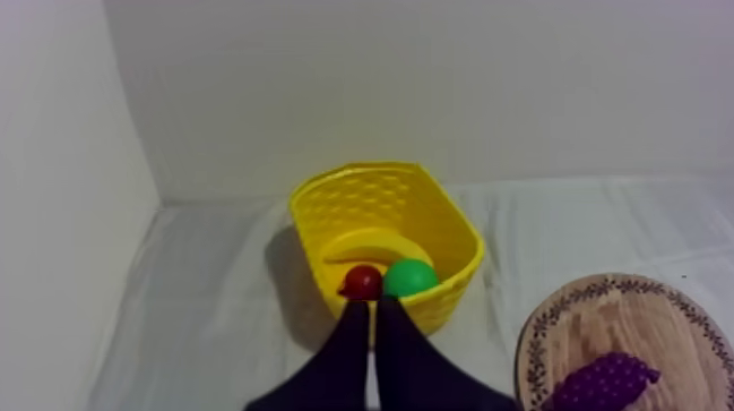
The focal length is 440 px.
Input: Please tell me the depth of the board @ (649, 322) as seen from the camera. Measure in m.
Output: 0.471 m
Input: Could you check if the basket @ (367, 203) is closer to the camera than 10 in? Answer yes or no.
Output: No
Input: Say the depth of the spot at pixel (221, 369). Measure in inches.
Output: 18.9 in
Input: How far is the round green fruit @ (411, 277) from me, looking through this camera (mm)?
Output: 479 mm
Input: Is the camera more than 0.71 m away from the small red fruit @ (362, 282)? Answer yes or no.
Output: No
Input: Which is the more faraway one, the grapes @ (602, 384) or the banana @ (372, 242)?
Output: The banana
